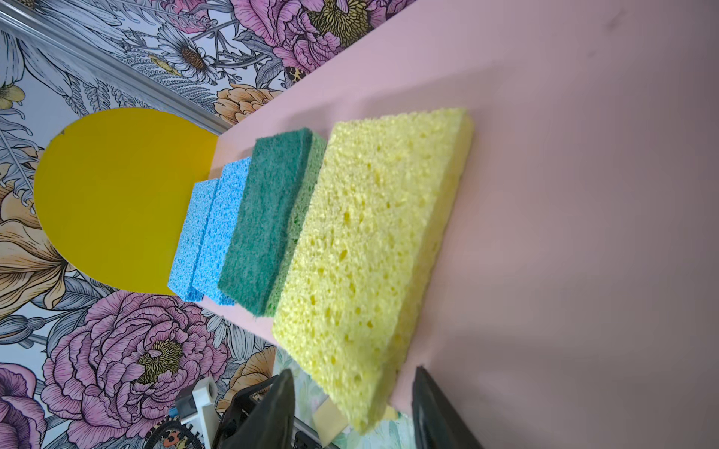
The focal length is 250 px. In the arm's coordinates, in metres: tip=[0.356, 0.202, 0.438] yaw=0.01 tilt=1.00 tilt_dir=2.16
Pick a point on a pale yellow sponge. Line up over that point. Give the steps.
Pale yellow sponge: pixel (388, 180)
Spot straight below the gripper: (359, 379)
Offset right in the picture ≈ 0.019 m
Offset up in the picture ≈ 0.076 m
Picture right, in the arm's axes = (cos(yaw), sin(yaw)) = (cos(0.01), sin(0.01)) = (1.000, 0.010)
Picture up, in the arm's axes = (-sin(yaw), cos(yaw)) = (-0.010, 1.000)
Move = offset right × picture right + offset up × picture up = 0.019 × (1.000, 0.010) + 0.076 × (-0.010, 1.000) = (0.018, 0.076) m
New position = tip + move = (0.356, 0.202) + (0.018, 0.076) = (0.374, 0.278) m
Distance to move = √(0.018² + 0.076²) = 0.078 m
Lined up before the move (within 0.02 m)? 0.078 ≥ 0.02, so no
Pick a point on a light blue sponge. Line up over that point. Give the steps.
Light blue sponge: pixel (228, 198)
Spot straight below the gripper: (359, 379)
Offset right in the picture ≈ -0.155 m
Offset up in the picture ≈ 0.126 m
Picture right, in the arm's axes = (cos(yaw), sin(yaw)) = (cos(0.01), sin(0.01)) = (1.000, 0.010)
Picture up, in the arm's axes = (-sin(yaw), cos(yaw)) = (-0.010, 1.000)
Move = offset right × picture right + offset up × picture up = -0.155 × (1.000, 0.010) + 0.126 × (-0.010, 1.000) = (-0.156, 0.124) m
New position = tip + move = (0.356, 0.202) + (-0.156, 0.124) = (0.200, 0.326) m
Distance to move = √((-0.156)² + 0.124²) = 0.199 m
Lined up before the move (within 0.02 m)? 0.199 ≥ 0.02, so no
